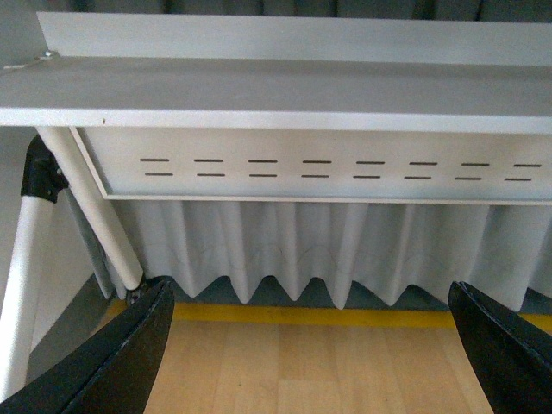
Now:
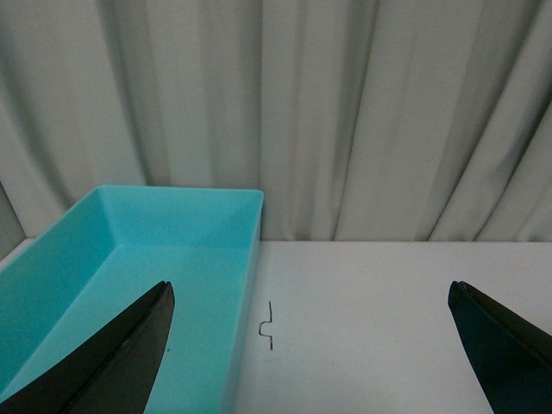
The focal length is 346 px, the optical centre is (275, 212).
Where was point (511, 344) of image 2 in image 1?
on the gripper
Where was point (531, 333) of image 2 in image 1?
on the gripper
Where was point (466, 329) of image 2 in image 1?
on the gripper
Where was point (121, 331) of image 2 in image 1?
on the gripper
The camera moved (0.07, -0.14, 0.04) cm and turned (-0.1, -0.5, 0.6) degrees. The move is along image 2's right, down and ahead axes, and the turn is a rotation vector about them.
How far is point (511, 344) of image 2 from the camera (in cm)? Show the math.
Same point in image 1: it moves with the camera, so can't triangulate
Depth by eye ≈ 7.8 cm
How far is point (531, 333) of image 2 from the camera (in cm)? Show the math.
Same point in image 1: it moves with the camera, so can't triangulate
Depth by eye ≈ 7.7 cm
